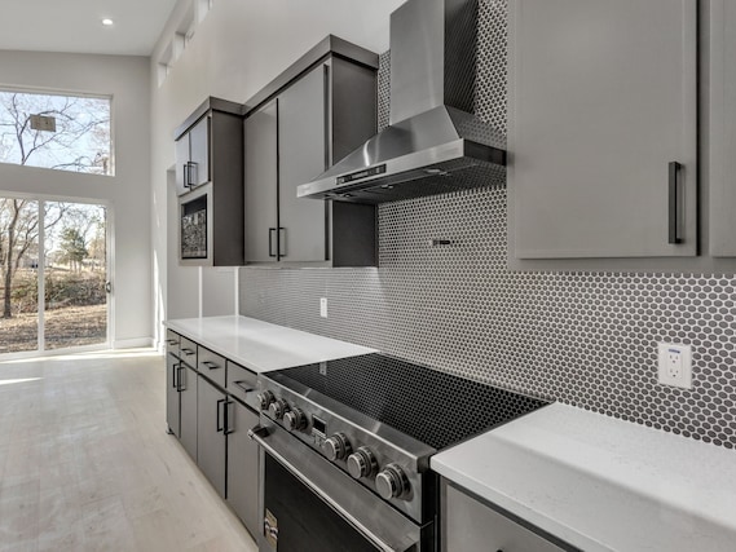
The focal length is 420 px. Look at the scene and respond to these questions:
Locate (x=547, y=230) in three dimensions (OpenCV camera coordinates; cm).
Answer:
(47, -12, 113)

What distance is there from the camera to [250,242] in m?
2.77

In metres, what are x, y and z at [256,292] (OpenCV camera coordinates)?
(-0.90, 0.14, 3.36)

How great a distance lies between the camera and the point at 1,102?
17.7ft

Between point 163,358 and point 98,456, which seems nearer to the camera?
point 98,456

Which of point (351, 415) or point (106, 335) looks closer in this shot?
point (351, 415)

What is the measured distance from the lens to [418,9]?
1.67 metres

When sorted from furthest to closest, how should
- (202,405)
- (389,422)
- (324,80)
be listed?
(202,405), (324,80), (389,422)

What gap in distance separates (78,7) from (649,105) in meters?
6.14

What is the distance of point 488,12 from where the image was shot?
1631 mm

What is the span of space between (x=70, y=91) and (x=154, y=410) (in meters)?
4.92

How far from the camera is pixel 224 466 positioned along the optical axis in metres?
2.24

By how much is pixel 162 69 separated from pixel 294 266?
18.8 ft

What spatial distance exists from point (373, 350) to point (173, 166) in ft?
15.2

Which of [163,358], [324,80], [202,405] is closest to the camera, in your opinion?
[324,80]

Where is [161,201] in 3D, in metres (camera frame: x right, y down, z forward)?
(-3.01, -1.09, 5.99)

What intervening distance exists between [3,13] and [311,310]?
5.26 meters

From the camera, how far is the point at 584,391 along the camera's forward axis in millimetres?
1409

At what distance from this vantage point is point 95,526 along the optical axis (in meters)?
2.16

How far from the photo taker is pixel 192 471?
2.74 metres

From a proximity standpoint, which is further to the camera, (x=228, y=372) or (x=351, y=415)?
(x=228, y=372)

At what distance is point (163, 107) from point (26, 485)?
16.7 ft

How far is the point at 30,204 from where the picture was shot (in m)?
5.59
